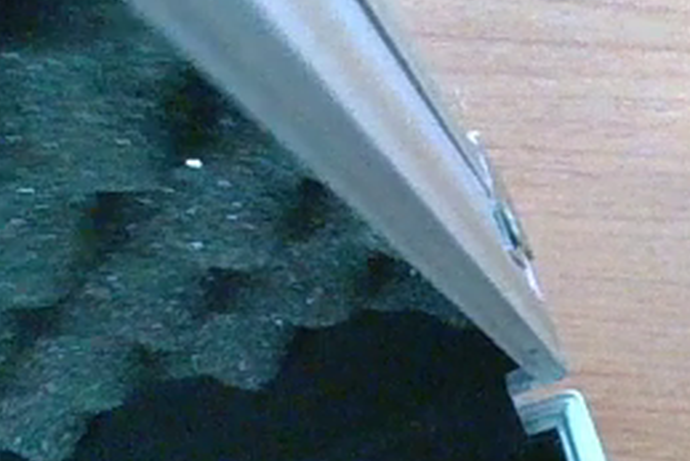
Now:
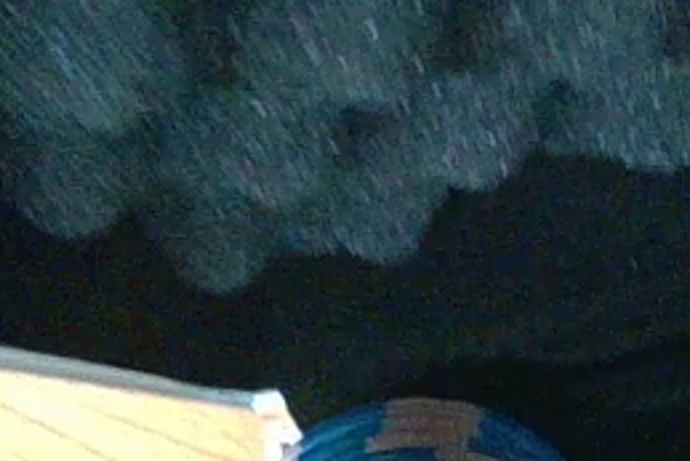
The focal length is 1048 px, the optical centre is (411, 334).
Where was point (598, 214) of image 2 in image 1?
out of view
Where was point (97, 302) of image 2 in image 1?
out of view
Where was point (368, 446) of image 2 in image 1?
out of view
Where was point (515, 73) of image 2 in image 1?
out of view
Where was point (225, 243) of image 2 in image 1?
out of view
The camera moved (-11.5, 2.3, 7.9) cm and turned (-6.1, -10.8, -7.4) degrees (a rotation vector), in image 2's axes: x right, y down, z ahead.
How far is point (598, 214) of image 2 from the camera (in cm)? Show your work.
Same point in image 1: out of view, so can't triangulate
Depth ≈ 11.7 cm
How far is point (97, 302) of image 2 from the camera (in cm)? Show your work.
Same point in image 1: out of view, so can't triangulate
Depth ≈ 10.5 cm
